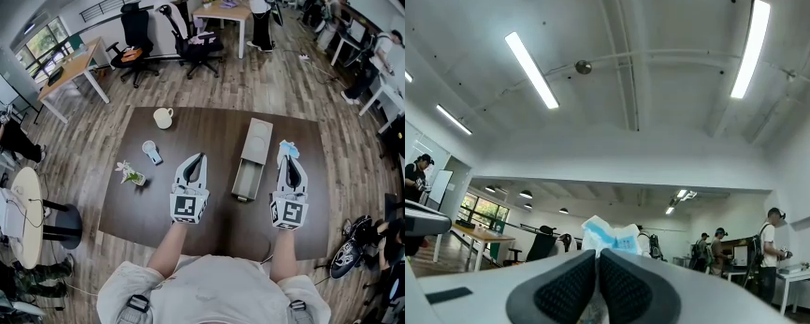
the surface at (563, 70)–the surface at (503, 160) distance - 10.3ft.
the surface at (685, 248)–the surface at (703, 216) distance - 4.8ft.
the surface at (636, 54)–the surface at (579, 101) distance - 5.5ft.
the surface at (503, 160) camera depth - 12.0ft.
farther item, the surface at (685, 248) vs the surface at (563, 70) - The surface at (685, 248).
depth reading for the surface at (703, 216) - 15.7ft.
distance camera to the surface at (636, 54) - 4.7ft.
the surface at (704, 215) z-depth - 15.4ft.
